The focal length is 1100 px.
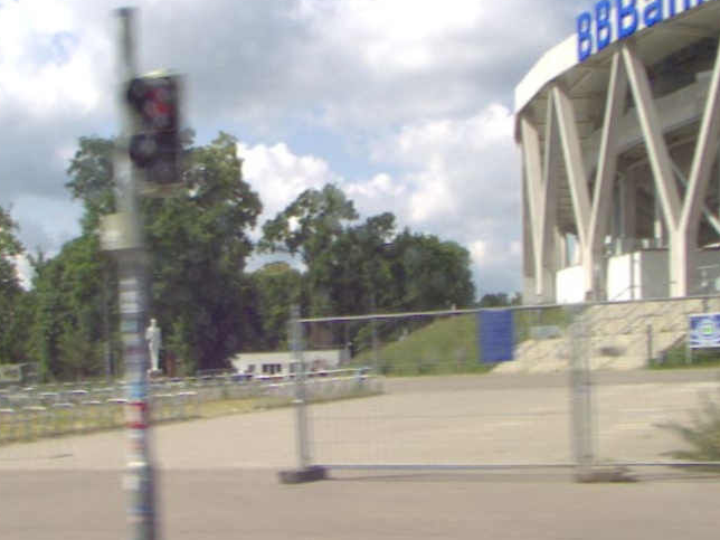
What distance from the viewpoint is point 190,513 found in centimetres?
1161

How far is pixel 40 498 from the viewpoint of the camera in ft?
44.2

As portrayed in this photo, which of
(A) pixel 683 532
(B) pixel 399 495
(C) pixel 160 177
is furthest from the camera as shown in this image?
(B) pixel 399 495

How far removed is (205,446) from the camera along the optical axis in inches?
818

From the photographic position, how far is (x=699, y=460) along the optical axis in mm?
13637

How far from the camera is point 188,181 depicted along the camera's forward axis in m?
5.72

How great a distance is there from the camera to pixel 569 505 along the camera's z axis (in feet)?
37.3

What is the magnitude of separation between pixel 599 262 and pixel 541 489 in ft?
230

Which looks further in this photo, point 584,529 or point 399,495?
point 399,495

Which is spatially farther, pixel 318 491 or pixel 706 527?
pixel 318 491

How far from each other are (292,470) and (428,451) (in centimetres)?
304

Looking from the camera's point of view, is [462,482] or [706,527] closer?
[706,527]

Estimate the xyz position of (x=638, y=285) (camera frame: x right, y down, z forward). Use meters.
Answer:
(18.54, 1.26, 77.29)

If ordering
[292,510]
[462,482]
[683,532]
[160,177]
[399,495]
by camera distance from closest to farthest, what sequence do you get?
[160,177] → [683,532] → [292,510] → [399,495] → [462,482]

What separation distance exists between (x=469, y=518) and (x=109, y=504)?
14.5 ft

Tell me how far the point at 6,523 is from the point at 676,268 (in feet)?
214

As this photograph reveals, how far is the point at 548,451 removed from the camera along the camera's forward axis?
56.3 feet

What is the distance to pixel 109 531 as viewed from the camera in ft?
35.2

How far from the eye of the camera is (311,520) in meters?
11.0

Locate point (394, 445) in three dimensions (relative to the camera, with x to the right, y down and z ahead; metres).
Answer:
(0.58, 2.96, 19.29)

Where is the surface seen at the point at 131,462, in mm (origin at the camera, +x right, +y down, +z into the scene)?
(-3843, 3065, 17917)

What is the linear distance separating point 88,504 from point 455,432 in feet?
34.2

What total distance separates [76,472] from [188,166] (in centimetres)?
1186
